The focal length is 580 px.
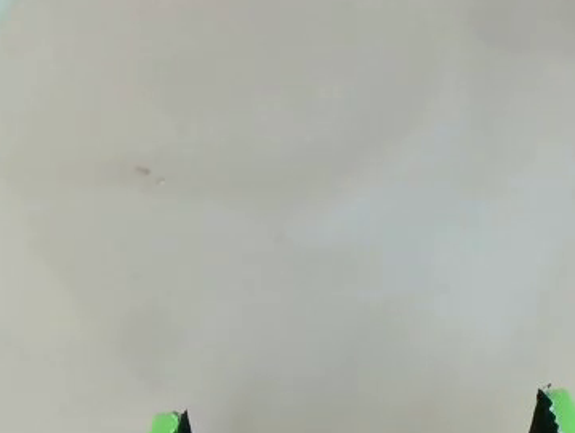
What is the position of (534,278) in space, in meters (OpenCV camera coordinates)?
(0.140, 0.033, 0.307)

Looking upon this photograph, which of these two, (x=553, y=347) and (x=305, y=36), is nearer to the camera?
(x=553, y=347)

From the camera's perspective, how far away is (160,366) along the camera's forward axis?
33.0 cm

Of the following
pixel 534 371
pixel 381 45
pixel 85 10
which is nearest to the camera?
pixel 534 371

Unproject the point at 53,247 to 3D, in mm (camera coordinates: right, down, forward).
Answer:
(-149, 17, 351)

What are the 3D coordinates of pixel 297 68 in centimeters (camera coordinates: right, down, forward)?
(0.5, -9.0, 34.5)

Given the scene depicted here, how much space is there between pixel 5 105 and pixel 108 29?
0.291ft

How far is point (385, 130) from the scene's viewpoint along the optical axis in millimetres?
332

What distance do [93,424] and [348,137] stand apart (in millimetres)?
233

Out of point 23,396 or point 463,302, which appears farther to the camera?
point 23,396

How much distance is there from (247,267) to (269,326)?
0.036 m

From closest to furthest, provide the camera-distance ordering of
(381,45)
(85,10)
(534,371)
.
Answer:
(534,371) → (381,45) → (85,10)

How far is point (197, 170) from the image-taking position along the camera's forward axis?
1.128ft

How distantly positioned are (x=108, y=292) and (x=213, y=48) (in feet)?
0.536

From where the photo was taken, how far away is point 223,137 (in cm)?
34.4

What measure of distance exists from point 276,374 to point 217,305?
0.052m

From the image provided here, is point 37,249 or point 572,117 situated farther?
point 37,249

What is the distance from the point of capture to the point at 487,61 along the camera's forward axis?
0.329 m

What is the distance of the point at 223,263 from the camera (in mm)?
334

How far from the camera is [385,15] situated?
1.122 feet

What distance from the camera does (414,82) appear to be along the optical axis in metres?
0.334

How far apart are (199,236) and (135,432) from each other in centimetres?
12.5

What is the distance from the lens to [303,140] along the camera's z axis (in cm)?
33.8
